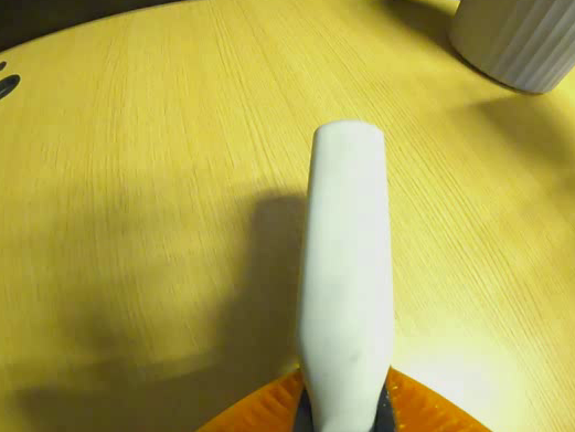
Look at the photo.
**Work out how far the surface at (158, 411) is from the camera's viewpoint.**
16.4 centimetres

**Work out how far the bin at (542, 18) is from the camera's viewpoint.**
23.5 centimetres

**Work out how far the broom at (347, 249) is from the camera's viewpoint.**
12.2 centimetres

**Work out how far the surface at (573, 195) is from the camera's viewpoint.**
25.6 centimetres

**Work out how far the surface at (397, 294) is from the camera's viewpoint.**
20.6 centimetres

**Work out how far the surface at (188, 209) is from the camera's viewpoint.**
23.1 centimetres

